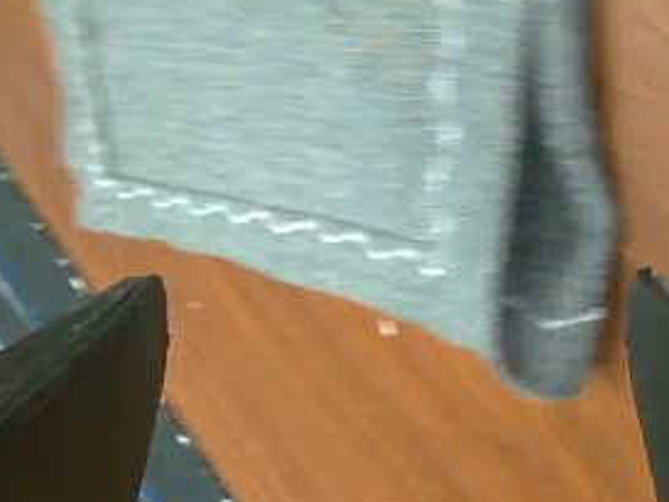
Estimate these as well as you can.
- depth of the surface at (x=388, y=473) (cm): 34.9
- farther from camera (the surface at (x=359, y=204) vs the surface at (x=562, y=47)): surface at (x=359, y=204)
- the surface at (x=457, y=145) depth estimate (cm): 25.8
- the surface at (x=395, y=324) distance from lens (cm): 31.5
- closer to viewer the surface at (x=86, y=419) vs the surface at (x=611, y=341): surface at (x=86, y=419)
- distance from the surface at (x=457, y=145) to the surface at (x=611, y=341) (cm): 6.6
